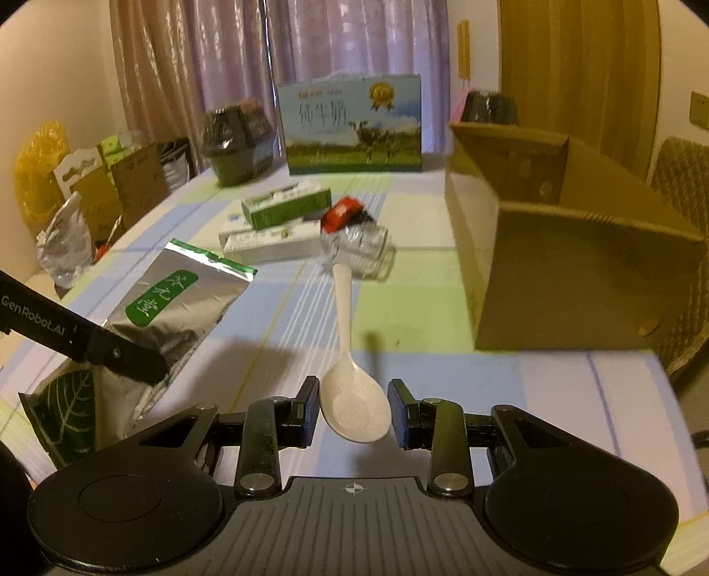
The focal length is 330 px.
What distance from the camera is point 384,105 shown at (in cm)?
53.2

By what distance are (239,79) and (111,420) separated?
1705 millimetres

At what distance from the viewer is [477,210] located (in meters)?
0.25

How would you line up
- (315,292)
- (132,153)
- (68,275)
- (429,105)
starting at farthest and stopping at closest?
(429,105) → (132,153) → (68,275) → (315,292)

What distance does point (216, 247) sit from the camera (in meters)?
0.46

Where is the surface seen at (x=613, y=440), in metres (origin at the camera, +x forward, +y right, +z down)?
(0.179, 0.198, 0.102)

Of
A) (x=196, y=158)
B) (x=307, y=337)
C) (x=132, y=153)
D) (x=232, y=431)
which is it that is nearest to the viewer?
(x=232, y=431)

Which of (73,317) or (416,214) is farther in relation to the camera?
(416,214)

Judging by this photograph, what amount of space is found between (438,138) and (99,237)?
1.56 m

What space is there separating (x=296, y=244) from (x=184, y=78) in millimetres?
1613

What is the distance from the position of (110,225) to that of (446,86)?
155.6 cm

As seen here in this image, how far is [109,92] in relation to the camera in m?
1.31

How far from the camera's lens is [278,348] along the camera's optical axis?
29.0cm

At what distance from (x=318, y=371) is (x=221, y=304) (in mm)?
99

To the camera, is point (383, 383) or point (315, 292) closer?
point (383, 383)

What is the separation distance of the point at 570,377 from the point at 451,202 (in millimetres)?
280

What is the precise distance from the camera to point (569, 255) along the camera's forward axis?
0.20 m

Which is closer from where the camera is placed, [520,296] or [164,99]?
[520,296]

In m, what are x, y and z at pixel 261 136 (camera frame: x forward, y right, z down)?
(0.634, -0.199, -0.368)

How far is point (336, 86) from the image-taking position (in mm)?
518

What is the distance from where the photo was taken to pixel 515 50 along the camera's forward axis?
0.52 metres

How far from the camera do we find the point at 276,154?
813 millimetres

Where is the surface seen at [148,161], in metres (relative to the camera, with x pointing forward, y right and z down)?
(1.167, -0.907, -0.643)
